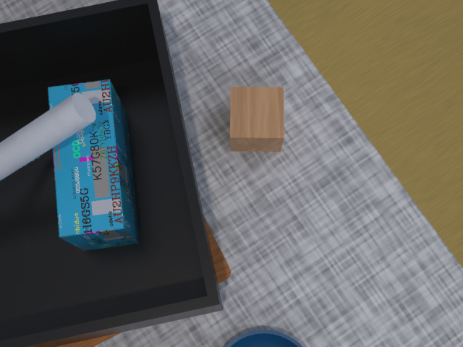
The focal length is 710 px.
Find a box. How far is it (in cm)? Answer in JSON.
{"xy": [95, 173], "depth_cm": 57.8}
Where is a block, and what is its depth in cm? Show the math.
Pixel: (257, 118)
Endpoints: (230, 119), (283, 119)
Apparent size = 283 − 230 = 53 px
Actual size ≈ 4.7 cm
Depth = focal length × actual size / apparent size = 710 × 4.7 / 53 = 63.0 cm
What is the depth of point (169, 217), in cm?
66.4
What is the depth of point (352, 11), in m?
1.466
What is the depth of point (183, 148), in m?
0.557
